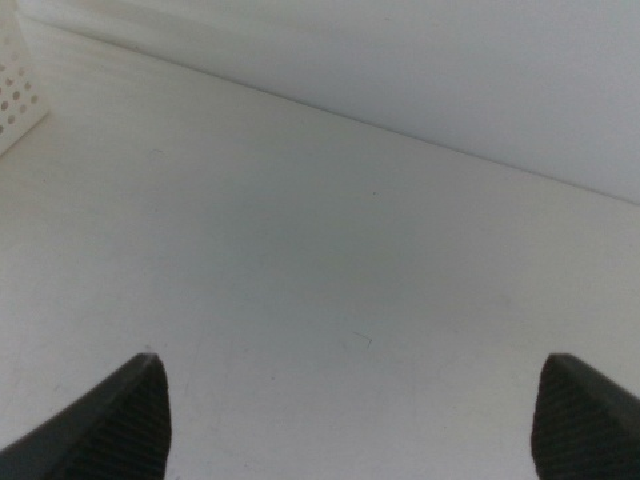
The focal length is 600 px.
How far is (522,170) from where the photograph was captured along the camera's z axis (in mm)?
563

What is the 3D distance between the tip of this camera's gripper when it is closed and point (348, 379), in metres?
0.320

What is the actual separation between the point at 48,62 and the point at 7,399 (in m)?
0.405

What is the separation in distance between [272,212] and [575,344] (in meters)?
0.264

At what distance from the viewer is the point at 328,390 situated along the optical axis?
1.397 feet

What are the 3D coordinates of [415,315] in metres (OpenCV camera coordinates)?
(0.073, 0.058, 0.463)

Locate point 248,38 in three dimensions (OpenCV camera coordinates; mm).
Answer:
(-72, -203, 606)

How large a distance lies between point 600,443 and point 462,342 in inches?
14.26

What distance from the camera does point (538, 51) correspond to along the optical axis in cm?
47.1

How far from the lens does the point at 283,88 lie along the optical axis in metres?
0.638

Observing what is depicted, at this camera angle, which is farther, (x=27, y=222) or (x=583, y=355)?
(x=27, y=222)

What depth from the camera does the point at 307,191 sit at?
546mm

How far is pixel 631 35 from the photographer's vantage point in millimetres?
428

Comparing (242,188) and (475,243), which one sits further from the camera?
(242,188)

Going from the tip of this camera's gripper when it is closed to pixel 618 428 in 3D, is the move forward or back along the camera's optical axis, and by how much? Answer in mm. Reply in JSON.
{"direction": "back", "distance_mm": 30}

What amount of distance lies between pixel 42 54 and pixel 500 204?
0.528 m

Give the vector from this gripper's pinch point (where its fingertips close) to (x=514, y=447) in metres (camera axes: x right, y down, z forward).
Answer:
(0.121, 0.105, 0.279)

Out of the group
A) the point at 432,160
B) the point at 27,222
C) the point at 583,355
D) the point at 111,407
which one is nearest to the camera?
the point at 111,407

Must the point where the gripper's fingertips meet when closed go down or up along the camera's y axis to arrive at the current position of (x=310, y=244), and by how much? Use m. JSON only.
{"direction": "up", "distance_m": 0.027}

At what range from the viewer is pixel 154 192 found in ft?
1.780

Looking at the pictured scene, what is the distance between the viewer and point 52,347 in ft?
1.468

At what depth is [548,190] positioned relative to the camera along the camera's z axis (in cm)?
54.5

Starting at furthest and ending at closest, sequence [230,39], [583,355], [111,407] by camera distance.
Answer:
[230,39]
[583,355]
[111,407]

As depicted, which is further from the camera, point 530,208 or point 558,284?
point 530,208

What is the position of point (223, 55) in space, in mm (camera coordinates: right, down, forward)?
(-103, -196, 642)

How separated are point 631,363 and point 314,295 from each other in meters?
0.235

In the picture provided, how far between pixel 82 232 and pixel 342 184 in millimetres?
230
